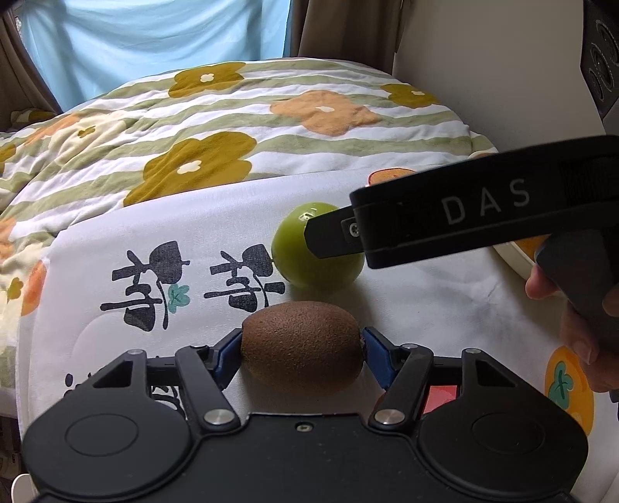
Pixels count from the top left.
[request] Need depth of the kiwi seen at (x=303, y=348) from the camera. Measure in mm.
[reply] Approximately 120 millimetres.
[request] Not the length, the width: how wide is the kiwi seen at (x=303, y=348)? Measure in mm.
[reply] Approximately 57 millimetres.
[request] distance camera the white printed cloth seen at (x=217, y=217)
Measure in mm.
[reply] Approximately 220 millimetres.
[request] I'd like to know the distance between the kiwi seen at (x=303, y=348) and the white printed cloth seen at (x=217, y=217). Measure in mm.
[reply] Approximately 143 millimetres.
